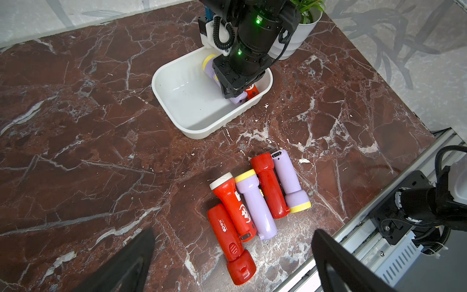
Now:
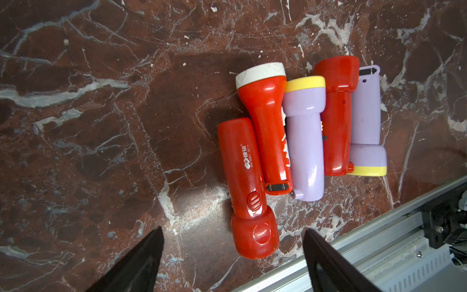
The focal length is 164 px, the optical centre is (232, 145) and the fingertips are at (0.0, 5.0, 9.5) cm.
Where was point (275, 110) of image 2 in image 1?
[232, 196]
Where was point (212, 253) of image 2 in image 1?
out of view
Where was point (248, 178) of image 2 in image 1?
[226, 236]
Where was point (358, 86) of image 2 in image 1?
[276, 163]
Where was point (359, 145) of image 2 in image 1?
[289, 194]
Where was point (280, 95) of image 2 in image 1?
[232, 187]
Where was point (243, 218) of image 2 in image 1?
[231, 260]
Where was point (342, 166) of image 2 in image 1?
[282, 210]
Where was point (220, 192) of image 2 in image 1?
[218, 249]
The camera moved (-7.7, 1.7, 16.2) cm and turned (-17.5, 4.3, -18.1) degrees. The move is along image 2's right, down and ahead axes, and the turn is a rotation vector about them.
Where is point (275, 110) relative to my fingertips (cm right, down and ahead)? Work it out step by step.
Same point in image 1: (232, 196)
Lens distortion: small
Without the rotation = (232, 196) rotated by (17.5, -4.3, 18.1) degrees = (212, 141)
Disparity in x = 212 - 275 = -63 px
Pixels from centre = 212 - 232 = -20 px
Depth = (focal length · move right - pixels from centre · move ahead) / disparity = (164 · (-7.7) - (-20) · 16.2) / (-63) = (-1262.8 - (-324)) / (-63) = -938.8 / (-63) = 14.9 cm
Right of the camera ≈ 4.0 cm
Down from the camera ≈ -3.0 cm
Offset = (right, down, depth) - fingertips = (4.0, -3.0, 14.9) - (0.0, 5.0, 9.5) = (4.0, -8.0, 5.4) cm
Would the fingertips close on that exact spot? no
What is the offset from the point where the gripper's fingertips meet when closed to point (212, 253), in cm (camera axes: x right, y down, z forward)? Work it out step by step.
Same point in image 1: out of view, so can't triangulate
Depth by eye ≈ 18.0 cm
Right of the camera ≈ -2.2 cm
Down from the camera ≈ 11.2 cm
Offset = (right, down, depth) - fingertips = (-2.2, 11.2, 18.0) - (0.0, 5.0, 9.5) = (-2.2, 6.2, 8.5) cm
Would the fingertips close on that exact spot? no
